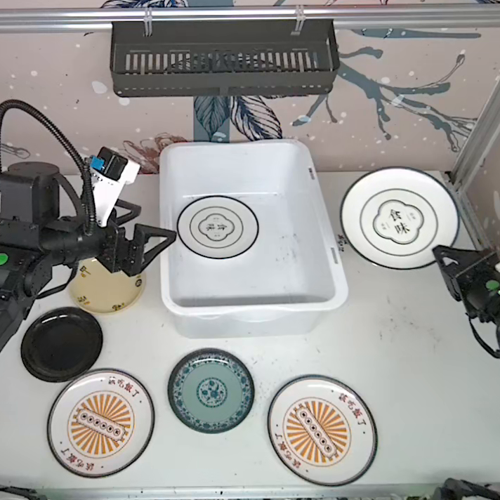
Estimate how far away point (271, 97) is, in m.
1.123
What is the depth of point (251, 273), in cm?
106.0
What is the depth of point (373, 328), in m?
0.979
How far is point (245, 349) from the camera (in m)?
0.940
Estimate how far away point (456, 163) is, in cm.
123.0
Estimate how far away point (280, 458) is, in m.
0.815
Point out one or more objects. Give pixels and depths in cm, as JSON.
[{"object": "teal floral plate", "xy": [211, 390], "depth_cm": 89.8}, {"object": "black hanging wire basket", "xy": [189, 58], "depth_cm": 108.0}]
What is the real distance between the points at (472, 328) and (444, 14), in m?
0.581
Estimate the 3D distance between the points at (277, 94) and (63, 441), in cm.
80.8
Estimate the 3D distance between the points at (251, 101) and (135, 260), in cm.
61.3
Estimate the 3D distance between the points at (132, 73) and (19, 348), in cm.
55.1
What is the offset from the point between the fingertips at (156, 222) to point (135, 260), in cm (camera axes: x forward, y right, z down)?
-8.5, -2.0, 4.8
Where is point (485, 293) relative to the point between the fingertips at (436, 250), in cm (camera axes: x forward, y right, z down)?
-11.7, 0.9, 5.0
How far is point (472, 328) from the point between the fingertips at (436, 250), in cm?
14.6
